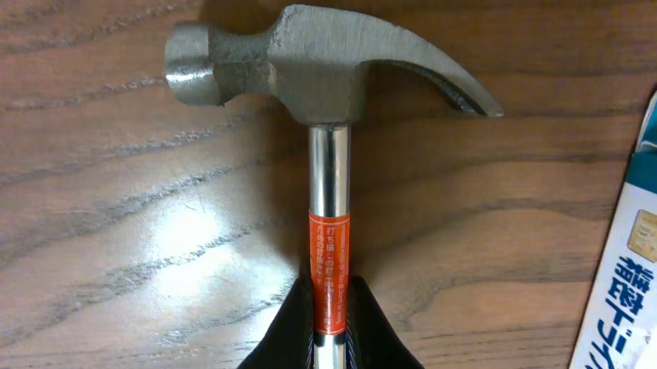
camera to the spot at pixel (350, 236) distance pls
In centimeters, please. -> about 9.3 centimeters
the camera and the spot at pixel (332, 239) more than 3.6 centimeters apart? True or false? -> true
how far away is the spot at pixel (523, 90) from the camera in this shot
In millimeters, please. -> about 80 millimeters
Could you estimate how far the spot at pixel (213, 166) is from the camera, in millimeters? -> about 85 millimeters
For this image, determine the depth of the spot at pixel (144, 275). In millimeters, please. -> about 95 millimeters
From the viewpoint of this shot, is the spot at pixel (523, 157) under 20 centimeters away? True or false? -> true
